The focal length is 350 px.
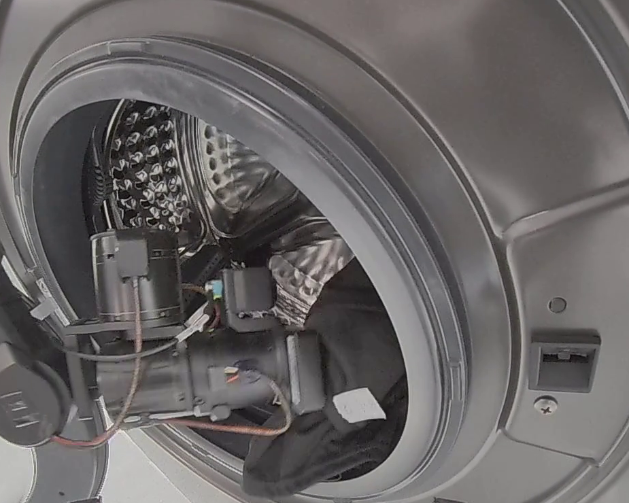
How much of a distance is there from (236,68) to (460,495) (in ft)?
0.70

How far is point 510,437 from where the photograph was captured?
0.401 feet

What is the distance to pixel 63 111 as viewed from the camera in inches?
5.51

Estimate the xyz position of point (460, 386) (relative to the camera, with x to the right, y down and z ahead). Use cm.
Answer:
(5.4, 4.7, 12.0)

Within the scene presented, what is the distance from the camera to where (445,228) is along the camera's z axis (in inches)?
4.03

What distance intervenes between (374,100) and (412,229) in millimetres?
37

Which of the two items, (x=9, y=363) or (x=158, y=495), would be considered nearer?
(x=9, y=363)

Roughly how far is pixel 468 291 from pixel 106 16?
160 mm

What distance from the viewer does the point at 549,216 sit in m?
0.09

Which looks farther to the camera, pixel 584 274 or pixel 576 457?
pixel 576 457

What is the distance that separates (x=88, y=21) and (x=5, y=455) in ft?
1.36

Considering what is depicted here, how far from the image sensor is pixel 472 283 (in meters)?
0.11

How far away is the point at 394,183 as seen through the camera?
103 mm

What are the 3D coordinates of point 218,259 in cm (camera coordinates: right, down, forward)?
(-14.2, 0.9, 52.0)

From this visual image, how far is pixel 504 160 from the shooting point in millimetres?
86

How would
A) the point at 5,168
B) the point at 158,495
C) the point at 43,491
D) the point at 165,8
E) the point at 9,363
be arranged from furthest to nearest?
1. the point at 158,495
2. the point at 43,491
3. the point at 5,168
4. the point at 9,363
5. the point at 165,8

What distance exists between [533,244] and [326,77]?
0.234 feet

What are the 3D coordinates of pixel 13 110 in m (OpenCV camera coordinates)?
(-0.175, -0.096, 0.165)

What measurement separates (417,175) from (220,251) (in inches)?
18.46

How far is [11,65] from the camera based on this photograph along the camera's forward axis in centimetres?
14.4

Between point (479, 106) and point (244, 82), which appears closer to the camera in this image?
point (479, 106)

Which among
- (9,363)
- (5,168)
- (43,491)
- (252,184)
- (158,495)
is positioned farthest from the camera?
(158,495)

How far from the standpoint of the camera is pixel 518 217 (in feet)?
0.30
